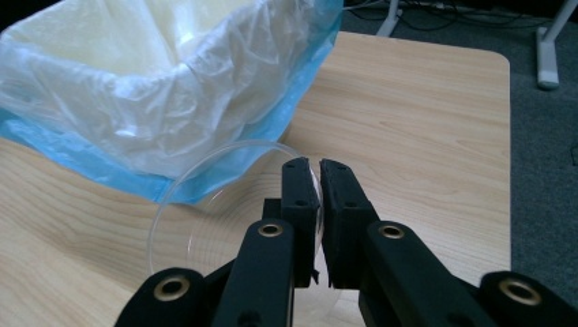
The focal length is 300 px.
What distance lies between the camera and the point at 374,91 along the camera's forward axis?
1.130ft

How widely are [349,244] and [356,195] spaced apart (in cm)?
1.4

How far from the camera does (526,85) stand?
4.184ft

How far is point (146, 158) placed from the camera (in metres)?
0.16

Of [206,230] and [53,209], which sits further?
[53,209]

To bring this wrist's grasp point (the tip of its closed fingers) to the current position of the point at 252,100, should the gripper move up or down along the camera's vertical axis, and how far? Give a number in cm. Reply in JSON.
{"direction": "up", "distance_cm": 4.8}

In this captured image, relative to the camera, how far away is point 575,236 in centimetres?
86.0

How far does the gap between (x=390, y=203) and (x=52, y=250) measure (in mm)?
294

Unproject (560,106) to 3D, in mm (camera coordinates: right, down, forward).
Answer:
(1089, -225, 1177)

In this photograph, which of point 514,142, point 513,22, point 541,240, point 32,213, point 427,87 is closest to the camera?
point 32,213

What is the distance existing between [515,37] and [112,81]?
195.6 centimetres

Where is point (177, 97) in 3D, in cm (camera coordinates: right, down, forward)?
(-5.5, -3.3, 14.8)

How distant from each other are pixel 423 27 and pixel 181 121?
6.078 ft

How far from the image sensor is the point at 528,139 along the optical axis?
109.1 centimetres

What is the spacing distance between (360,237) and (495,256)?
20.2 cm

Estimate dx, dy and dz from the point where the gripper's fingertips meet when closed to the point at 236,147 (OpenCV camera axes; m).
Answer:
(-0.042, -0.016, 0.078)

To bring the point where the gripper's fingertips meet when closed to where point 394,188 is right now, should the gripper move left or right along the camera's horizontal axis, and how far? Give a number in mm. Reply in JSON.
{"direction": "right", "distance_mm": 85}

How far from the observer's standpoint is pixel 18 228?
271mm

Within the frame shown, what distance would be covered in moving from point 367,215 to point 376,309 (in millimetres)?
22

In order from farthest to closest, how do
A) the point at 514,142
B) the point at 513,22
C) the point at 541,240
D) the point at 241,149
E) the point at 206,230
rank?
the point at 513,22 → the point at 514,142 → the point at 541,240 → the point at 206,230 → the point at 241,149

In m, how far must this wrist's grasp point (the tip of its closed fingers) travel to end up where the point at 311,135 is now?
0.20

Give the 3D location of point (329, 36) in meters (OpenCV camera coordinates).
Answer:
(0.033, -0.105, 0.243)

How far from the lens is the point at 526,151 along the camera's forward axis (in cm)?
106.0

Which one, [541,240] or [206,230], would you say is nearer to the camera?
[206,230]

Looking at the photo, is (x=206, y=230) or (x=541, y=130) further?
(x=541, y=130)

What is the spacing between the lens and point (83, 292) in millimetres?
229

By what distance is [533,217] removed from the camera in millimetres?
910
